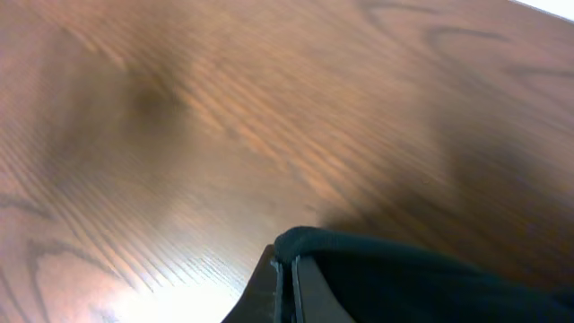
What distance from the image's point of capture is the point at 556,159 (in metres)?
0.294

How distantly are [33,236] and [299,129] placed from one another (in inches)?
12.14

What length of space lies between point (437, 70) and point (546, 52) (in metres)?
0.127

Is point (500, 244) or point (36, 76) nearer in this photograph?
point (500, 244)

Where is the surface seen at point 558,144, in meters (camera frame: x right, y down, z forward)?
(0.285, -0.017, 0.299)

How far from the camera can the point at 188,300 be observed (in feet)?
0.907

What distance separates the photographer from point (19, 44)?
40.1 cm

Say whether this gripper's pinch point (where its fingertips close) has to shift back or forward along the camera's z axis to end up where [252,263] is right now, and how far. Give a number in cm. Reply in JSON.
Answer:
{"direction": "forward", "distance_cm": 18.9}

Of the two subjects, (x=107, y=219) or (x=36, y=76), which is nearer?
(x=107, y=219)

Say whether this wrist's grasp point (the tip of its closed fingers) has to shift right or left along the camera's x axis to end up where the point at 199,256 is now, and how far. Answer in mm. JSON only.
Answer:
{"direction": "left", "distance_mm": 84}

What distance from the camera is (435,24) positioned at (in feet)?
1.180

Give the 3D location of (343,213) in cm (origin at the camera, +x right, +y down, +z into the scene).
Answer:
(6.0, 5.4, 29.2)

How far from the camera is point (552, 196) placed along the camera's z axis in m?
0.283

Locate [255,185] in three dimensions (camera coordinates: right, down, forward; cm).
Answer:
(-3.1, 2.7, 30.9)

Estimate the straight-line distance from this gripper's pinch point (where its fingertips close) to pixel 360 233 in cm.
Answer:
20.8

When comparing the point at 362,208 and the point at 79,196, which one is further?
the point at 79,196

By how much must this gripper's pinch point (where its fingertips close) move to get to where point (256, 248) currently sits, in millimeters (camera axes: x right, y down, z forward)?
(-28, 52, 193)

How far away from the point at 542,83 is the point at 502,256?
20.2 cm

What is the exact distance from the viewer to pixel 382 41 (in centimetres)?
35.7

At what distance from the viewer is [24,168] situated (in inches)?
13.25

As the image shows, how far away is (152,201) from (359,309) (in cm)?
23.4

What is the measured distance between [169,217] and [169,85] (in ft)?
0.537

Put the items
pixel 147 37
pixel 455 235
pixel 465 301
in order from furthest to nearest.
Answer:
pixel 147 37, pixel 455 235, pixel 465 301

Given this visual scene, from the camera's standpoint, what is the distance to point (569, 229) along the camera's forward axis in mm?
272

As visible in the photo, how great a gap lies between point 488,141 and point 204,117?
0.314 m

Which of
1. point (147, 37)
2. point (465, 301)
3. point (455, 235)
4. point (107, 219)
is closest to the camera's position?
point (465, 301)

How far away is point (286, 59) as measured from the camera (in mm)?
359
